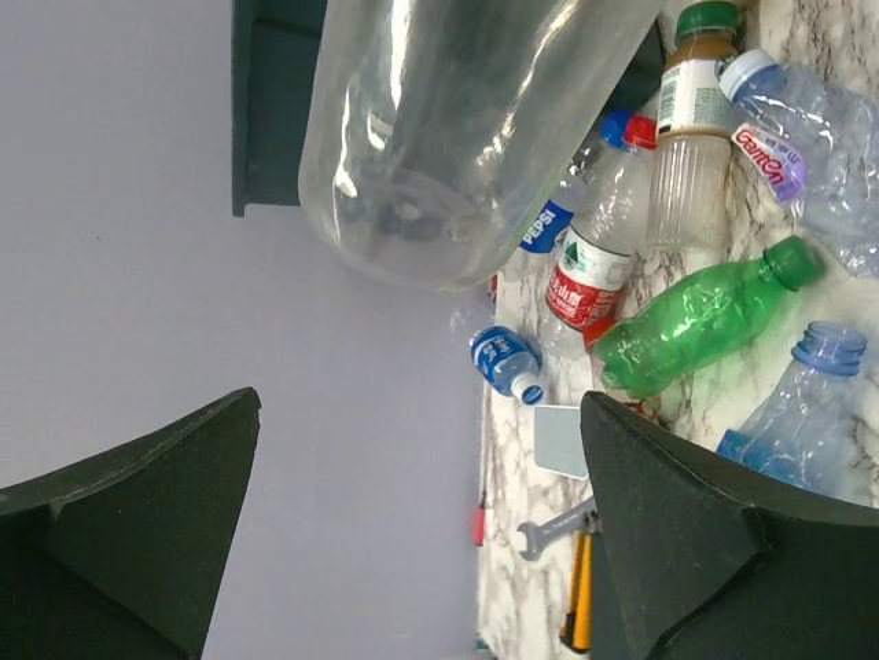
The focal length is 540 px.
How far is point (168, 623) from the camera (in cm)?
10.0
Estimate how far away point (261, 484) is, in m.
0.690
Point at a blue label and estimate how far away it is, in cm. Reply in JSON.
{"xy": [554, 219], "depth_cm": 53.6}
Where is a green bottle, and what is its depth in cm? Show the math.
Position in the image: (721, 305)
Opposite edges: (603, 370), (818, 259)
Size in pixels = √((818 − 603)² + (370 − 259)²) = 242 px
True size ≈ 15.6 cm
Distance = focal length × true size ÷ size in pixels = 540 × 15.6 ÷ 242 = 34.8 cm
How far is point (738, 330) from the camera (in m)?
0.343
